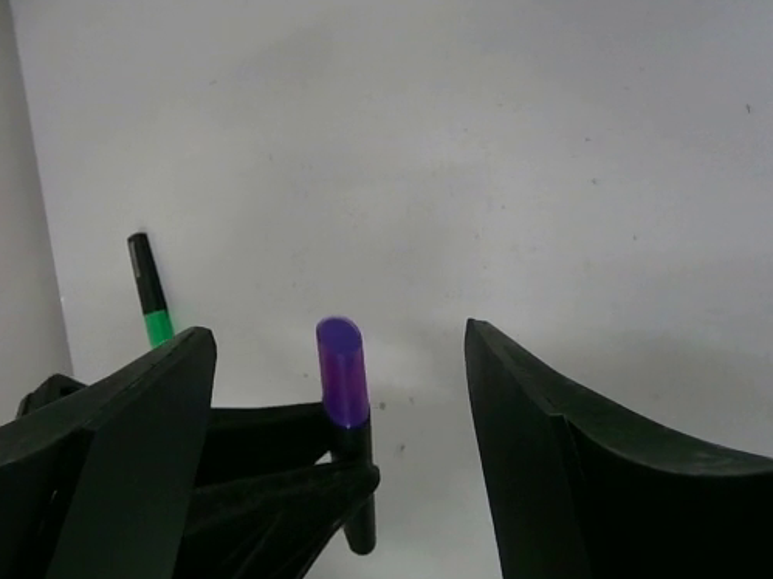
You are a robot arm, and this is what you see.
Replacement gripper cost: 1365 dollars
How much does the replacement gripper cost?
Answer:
1365 dollars
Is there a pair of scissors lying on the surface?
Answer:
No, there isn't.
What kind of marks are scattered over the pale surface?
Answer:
Small dark specks
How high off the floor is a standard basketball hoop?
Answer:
10 feet, about 3.05 metres
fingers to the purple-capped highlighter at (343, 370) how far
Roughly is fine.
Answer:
around 6 cm
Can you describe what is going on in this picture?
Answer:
A black gripper is over a pale surface, with a purple and black pen-like object by its fingers. Another pen-like object, black and green, lies off to the left. The rest of the surface is mostly empty.
